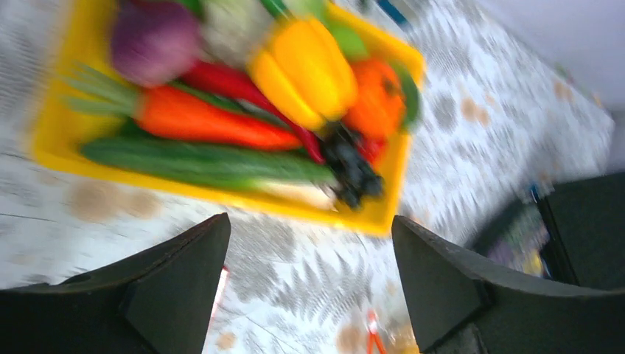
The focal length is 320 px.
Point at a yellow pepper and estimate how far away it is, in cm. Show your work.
Position in the image: (298, 68)
Opposite edges: (271, 37), (345, 111)
Size in pixels = √((345 - 271)² + (111 - 37)²) = 105 px
Actual size ≈ 8.7 cm
Distance from the camera = focal length × actual size / size in pixels = 320 × 8.7 / 105 = 26.5 cm
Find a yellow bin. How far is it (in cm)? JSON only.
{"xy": [65, 128], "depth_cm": 26.0}
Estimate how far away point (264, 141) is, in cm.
29.7
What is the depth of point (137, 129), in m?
0.266
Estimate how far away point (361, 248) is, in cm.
45.8
